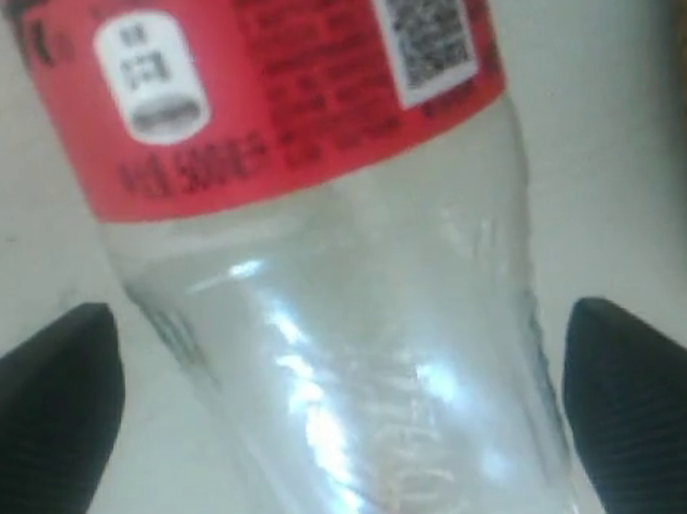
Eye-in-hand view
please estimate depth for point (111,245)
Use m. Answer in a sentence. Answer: Along the camera's viewing axis, point (111,245) is 0.132 m out.
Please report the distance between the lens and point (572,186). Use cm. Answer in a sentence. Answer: Point (572,186) lies at roughly 16.3 cm from the camera.
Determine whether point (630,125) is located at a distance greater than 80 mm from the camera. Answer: Yep
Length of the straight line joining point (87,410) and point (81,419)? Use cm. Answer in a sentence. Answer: Point (81,419) lies at a distance from point (87,410) of about 0.2 cm.
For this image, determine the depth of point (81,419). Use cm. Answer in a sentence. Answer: From the viewpoint of this photo, point (81,419) is 10.6 cm away.
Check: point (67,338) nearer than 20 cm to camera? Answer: Yep
